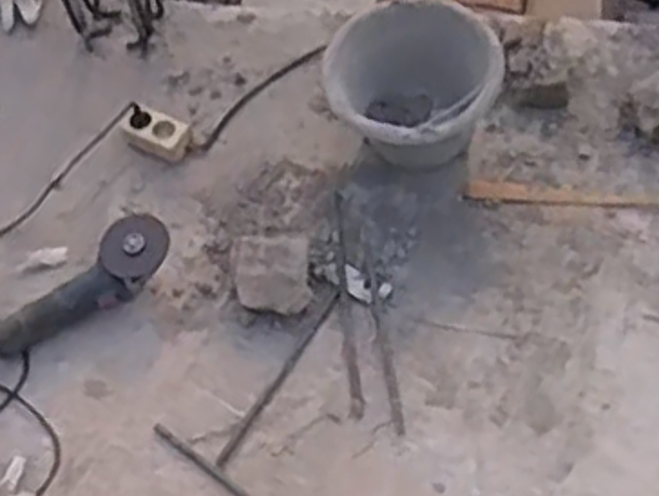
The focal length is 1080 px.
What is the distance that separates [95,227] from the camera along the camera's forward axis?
1.650m

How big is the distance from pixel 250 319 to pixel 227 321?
34 millimetres

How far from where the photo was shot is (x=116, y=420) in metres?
1.508

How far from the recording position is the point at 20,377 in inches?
60.69

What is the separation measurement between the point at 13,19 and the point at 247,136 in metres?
0.459

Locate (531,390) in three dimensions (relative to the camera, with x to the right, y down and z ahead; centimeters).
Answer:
(27.9, 19.6, 146.7)

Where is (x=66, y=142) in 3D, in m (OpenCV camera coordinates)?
(-0.422, -0.169, 1.759)

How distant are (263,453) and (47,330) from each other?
36.1 cm

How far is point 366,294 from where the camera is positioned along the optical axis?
1555mm

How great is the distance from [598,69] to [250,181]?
22.55 inches

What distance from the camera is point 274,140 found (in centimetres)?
168.6

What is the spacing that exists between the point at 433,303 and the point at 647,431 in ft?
1.135

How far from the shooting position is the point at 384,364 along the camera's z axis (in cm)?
150.6

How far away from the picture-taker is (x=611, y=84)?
5.513ft

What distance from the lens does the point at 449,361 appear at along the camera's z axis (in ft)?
4.906

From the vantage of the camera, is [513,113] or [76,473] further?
[513,113]

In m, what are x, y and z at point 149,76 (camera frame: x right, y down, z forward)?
(-0.295, -0.281, 1.799)

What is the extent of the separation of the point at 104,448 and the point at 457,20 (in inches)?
31.60

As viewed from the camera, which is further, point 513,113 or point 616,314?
point 513,113

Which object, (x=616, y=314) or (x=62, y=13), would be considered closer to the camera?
(x=616, y=314)

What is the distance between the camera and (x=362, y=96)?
164.6 cm
